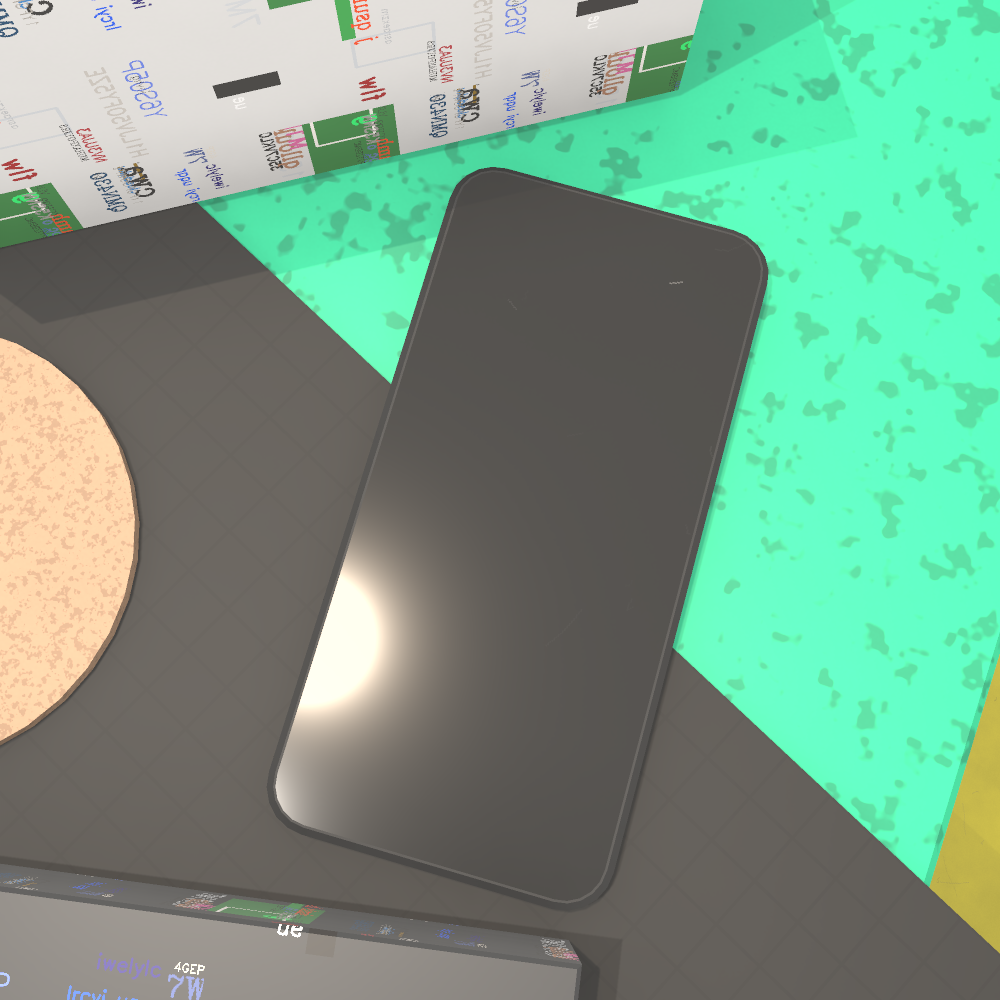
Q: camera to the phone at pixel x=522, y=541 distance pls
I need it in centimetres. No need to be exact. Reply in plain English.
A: 29 cm from the camera.
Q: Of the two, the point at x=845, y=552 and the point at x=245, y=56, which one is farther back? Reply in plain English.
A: That's the point at x=845, y=552.
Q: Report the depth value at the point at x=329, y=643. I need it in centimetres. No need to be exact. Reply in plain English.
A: Roughly 28 cm.
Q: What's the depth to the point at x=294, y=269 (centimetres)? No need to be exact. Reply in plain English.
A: 31 cm.
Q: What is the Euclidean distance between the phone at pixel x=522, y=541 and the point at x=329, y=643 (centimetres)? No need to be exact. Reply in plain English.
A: Straight line: 4 cm.
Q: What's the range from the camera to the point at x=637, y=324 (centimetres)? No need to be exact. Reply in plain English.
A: Looks like 30 cm.
